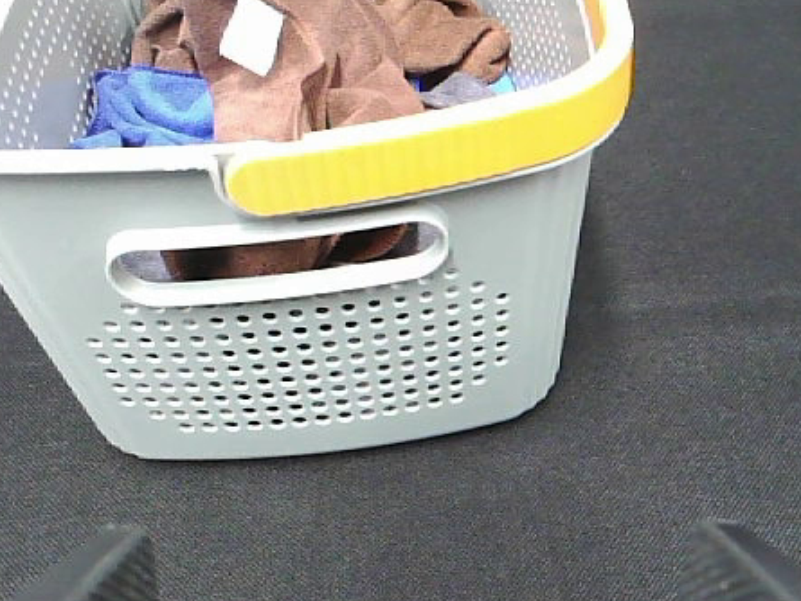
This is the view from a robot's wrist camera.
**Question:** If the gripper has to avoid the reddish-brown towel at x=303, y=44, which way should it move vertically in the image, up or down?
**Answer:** down

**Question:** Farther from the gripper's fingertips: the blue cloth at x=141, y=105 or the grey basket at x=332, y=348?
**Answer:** the blue cloth

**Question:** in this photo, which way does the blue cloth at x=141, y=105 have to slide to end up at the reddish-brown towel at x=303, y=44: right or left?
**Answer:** right

